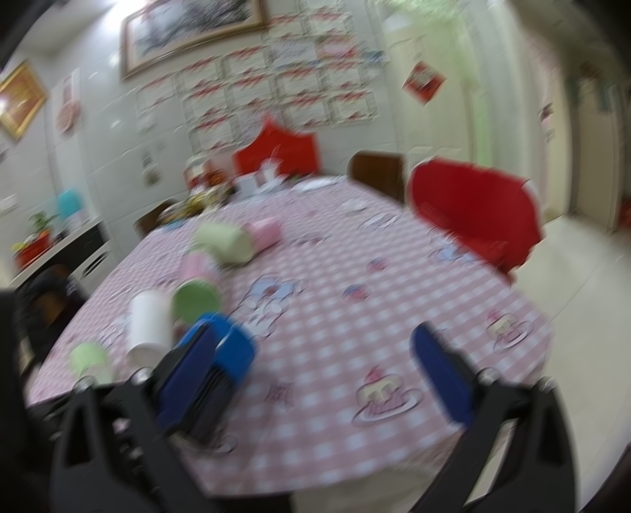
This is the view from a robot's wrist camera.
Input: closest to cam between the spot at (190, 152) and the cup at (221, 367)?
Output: The cup at (221, 367), by the look of it.
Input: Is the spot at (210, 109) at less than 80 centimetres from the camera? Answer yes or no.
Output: no
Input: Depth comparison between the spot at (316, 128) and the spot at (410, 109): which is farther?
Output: The farther one is the spot at (410, 109).
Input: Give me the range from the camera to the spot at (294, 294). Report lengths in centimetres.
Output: It's 31.8 centimetres away.
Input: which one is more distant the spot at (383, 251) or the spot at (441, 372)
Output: The spot at (383, 251) is the farther one.
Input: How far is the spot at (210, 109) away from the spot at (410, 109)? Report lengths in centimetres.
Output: Straight line: 183.5 centimetres.
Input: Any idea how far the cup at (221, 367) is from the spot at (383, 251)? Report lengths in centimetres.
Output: approx 29.0 centimetres
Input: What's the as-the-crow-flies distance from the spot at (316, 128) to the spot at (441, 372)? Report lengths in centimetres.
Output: Best guess: 143.7 centimetres.
